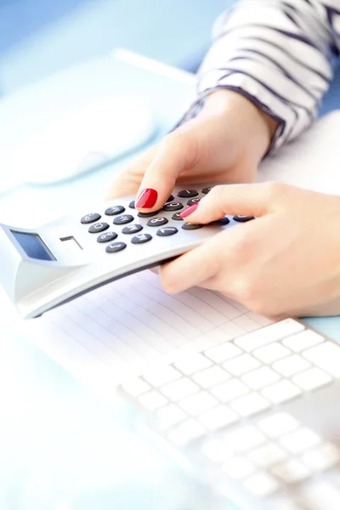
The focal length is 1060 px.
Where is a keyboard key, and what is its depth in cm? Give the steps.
Position in the image: (269, 334)
Edge pixels: (238, 345), (300, 323)
Apparent size = √((300 - 238)² + (345 - 323)²) = 66 px
True size ≈ 3.6 cm
Depth = focal length × true size / apparent size = 1060 × 3.6 / 66 = 57.8 cm
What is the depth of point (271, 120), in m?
0.77
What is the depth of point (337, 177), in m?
0.72
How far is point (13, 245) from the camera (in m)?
0.60
